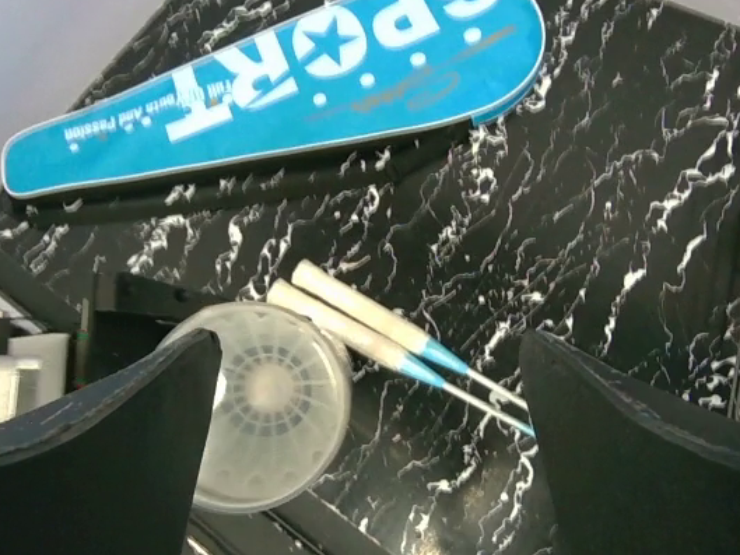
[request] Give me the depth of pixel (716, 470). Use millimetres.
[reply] 63 mm.
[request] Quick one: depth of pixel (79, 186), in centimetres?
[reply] The camera is 67.0 cm from pixel (79, 186).
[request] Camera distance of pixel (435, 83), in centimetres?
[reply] I'd say 64.0 cm.
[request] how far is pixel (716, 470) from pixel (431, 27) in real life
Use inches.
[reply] Around 27.2 in, point to point.
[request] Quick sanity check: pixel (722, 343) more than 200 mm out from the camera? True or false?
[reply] true
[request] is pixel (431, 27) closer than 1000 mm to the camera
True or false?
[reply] true
